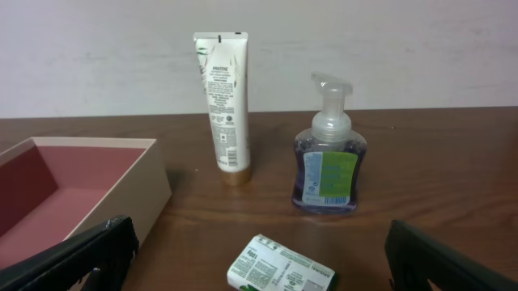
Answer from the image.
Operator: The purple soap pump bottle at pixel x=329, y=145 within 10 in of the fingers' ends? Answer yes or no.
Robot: yes
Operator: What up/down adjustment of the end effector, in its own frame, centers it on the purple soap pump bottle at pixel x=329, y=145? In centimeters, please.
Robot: down: 4.7 cm
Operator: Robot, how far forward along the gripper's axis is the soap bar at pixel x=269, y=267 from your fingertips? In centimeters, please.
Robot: 9.9 cm
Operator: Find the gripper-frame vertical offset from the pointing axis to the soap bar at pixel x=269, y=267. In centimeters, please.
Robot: down: 13.1 cm
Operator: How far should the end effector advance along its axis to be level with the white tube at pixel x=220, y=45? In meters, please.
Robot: 0.257 m
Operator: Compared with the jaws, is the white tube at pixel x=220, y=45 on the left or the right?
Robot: left
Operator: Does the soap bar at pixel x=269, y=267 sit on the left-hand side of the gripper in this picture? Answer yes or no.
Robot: no
